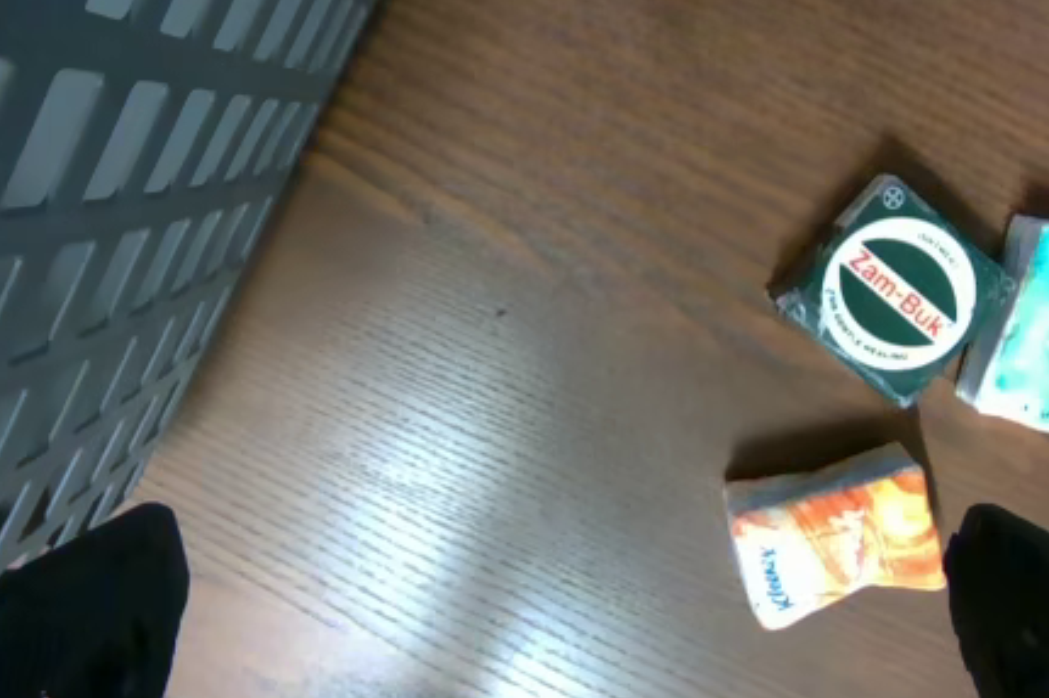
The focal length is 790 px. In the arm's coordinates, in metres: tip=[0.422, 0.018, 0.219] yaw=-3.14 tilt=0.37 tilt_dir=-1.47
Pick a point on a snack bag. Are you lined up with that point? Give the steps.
Snack bag: at (831, 526)
Where the gripper would land: (577, 307)
Offset right in the image ≈ 0.094 m
Offset up in the image ≈ -0.075 m
Image right, in the arm's axes = (cos(yaw), sin(yaw)) = (cos(-3.14), sin(-3.14)) = (-1.000, -0.002)
Image up, in the arm's axes = (-sin(yaw), cos(yaw)) = (0.002, -1.000)
Move = offset right * image right + offset up * image up = 0.094 * (-1.000, -0.002) + (-0.075) * (0.002, -1.000) = (-0.094, 0.075) m
Target = tip + move = (0.422, 0.018) + (-0.094, 0.075) = (0.328, 0.093) m
Distance to move = sqrt((-0.094)^2 + 0.075^2) = 0.120 m
Lined up (within 0.02 m)? 0.120 >= 0.02, so no
